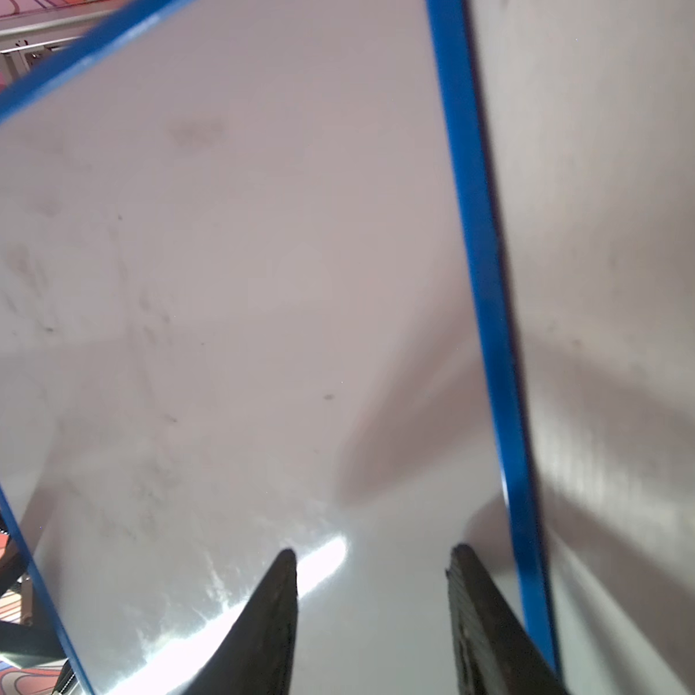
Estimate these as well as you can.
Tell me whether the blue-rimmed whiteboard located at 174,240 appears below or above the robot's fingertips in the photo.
above

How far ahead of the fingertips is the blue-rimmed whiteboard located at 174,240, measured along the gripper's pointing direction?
0.04m

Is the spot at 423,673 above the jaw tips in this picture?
no

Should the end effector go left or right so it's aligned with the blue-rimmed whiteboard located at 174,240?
left

